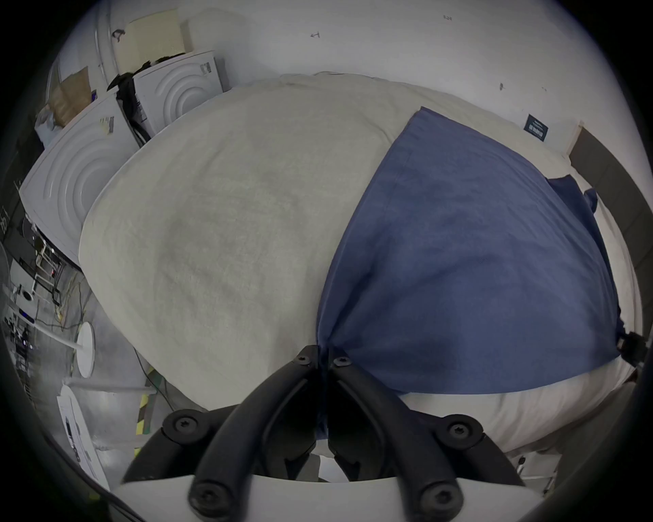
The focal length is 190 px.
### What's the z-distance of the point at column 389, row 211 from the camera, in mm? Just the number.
157

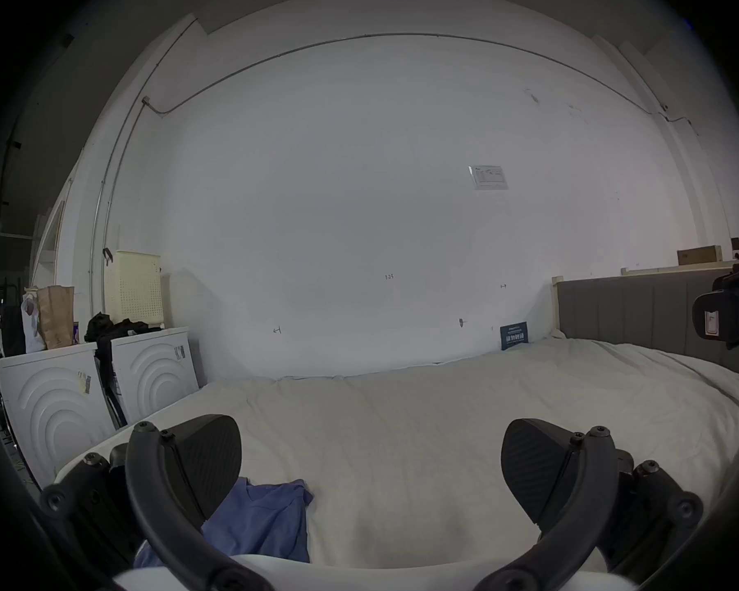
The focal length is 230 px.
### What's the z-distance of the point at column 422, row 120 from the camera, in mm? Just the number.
1150

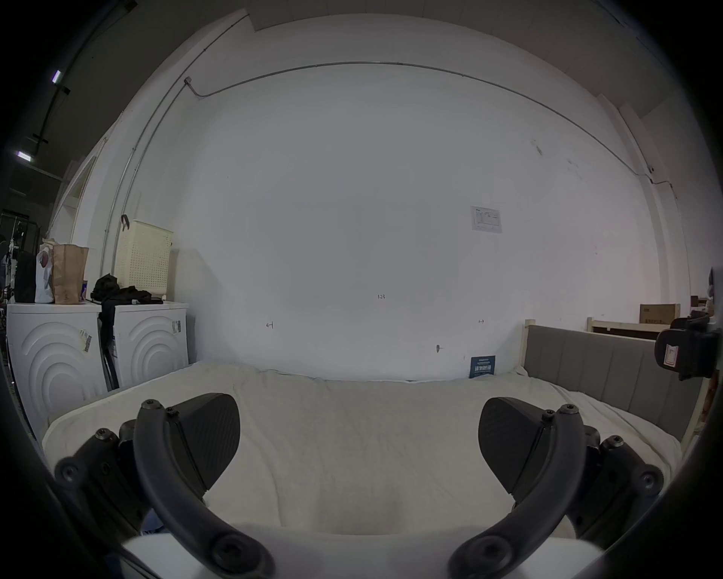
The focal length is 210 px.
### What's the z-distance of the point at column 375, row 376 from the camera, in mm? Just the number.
1135

